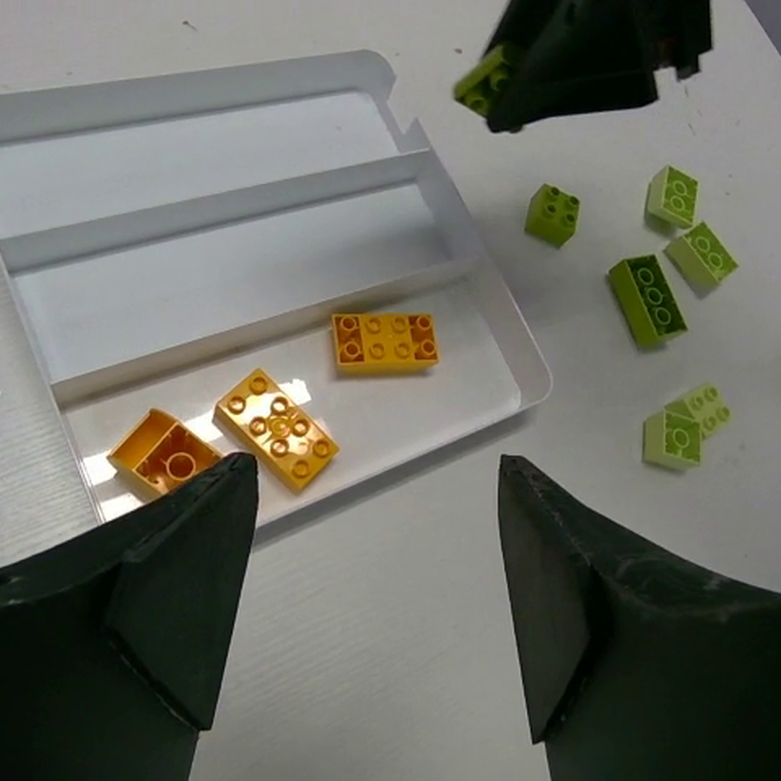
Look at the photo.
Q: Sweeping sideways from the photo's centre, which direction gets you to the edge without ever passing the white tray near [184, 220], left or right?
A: right
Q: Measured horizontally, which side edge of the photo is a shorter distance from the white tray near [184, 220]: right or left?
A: left
